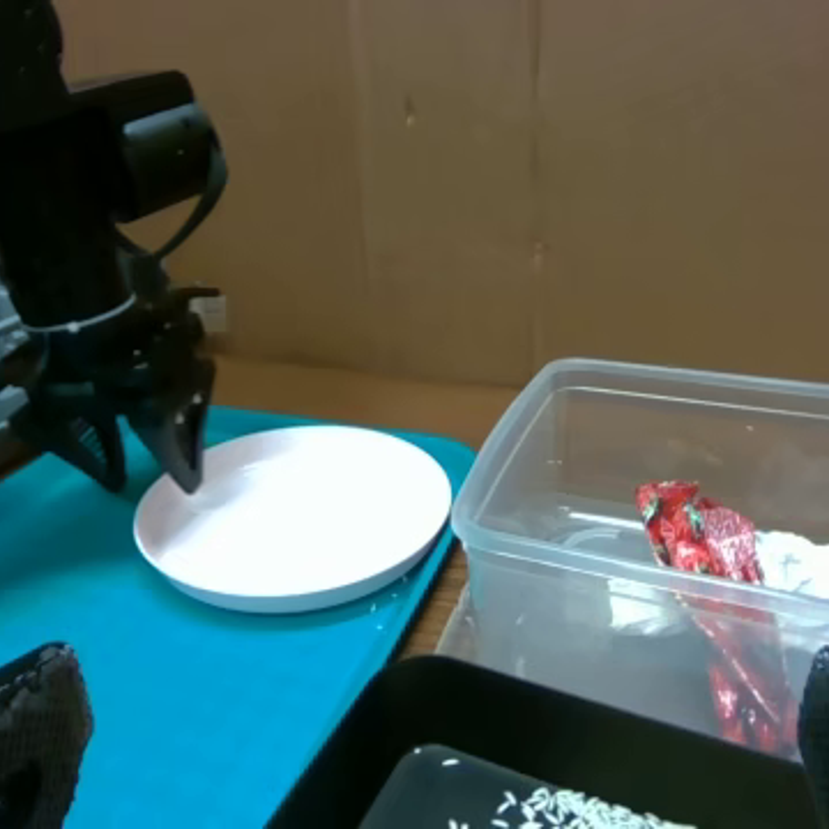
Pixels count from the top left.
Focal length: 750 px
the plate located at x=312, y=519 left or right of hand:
left
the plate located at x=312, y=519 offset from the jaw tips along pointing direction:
32cm
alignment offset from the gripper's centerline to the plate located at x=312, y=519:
left by 8cm / down by 18cm
